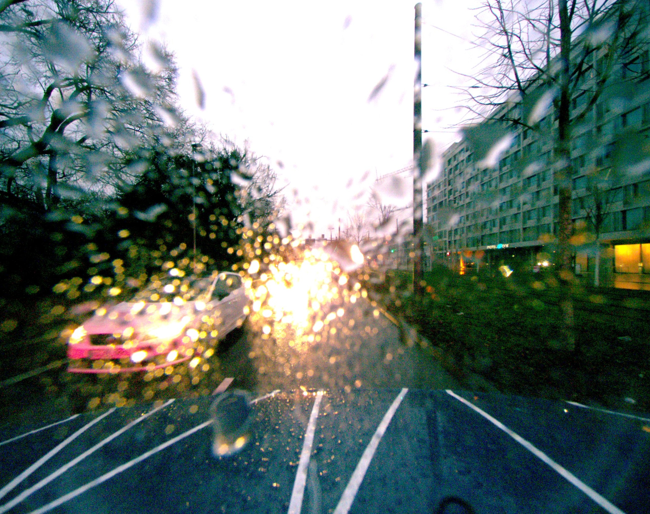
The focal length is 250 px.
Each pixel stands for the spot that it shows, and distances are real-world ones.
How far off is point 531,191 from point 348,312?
165 feet

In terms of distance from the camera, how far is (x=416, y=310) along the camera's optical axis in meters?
7.61

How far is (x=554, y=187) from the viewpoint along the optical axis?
38509 millimetres

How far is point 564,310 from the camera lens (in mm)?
7551

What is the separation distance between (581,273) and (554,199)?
1426 cm

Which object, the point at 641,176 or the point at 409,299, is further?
the point at 641,176

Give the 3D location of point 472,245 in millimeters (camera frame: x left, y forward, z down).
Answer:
(-34685, 59499, -2505)

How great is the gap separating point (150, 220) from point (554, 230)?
167ft

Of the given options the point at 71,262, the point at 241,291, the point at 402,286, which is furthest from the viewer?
the point at 402,286

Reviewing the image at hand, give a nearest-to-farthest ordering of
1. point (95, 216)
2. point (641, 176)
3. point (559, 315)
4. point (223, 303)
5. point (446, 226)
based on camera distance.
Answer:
point (223, 303), point (559, 315), point (95, 216), point (641, 176), point (446, 226)

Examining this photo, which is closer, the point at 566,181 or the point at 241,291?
the point at 241,291

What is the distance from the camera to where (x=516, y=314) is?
7.31 metres

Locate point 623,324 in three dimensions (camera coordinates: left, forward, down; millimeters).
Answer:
(-7058, 5955, 1603)

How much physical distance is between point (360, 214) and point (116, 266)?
59.9ft

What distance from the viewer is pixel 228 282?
19.7 ft

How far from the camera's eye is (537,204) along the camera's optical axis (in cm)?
4161

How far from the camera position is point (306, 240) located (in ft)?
193

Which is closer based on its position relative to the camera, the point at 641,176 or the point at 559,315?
the point at 559,315

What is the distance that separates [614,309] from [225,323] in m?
11.1

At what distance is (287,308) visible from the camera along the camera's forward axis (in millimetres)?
9287

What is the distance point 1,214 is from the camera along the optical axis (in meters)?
16.4

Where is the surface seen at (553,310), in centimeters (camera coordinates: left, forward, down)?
(-694, 764, 165)

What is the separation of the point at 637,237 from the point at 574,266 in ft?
20.8
